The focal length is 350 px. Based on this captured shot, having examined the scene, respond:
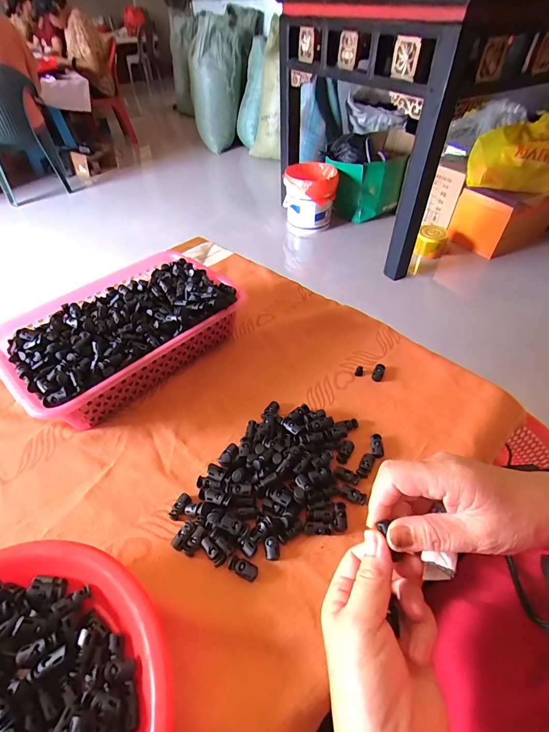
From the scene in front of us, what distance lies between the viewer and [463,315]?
183.2 cm

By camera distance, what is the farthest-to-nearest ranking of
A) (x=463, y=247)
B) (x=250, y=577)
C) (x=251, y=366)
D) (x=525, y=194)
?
(x=463, y=247) → (x=525, y=194) → (x=251, y=366) → (x=250, y=577)

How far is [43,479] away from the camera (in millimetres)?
397

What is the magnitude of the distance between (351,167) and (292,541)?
1.838m

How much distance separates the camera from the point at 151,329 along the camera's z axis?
441mm

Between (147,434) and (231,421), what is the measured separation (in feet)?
0.340

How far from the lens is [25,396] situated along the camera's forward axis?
1.245 feet

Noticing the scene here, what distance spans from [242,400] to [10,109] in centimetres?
236.3

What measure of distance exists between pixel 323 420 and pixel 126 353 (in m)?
0.246

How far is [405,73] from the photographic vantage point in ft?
3.591

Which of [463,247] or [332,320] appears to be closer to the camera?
[332,320]

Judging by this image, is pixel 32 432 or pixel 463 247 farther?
pixel 463 247

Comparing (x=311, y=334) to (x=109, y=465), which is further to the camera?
(x=311, y=334)

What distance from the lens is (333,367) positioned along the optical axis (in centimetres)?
50.3

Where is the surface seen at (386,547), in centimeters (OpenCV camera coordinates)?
(7.8, 12.7, 24.2)

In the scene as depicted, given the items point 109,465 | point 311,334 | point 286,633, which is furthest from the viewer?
point 311,334

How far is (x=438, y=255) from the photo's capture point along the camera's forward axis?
1.677 metres

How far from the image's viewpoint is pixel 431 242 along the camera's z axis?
162.2 cm

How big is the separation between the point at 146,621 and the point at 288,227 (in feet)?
6.112

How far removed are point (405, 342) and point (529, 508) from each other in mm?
327

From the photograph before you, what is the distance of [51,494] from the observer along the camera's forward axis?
38.5 cm

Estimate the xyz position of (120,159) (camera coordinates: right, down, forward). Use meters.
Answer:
(-1.058, -1.425, 2.387)

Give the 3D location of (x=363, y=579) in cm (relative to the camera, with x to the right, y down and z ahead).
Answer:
(6.0, 14.4, 23.3)
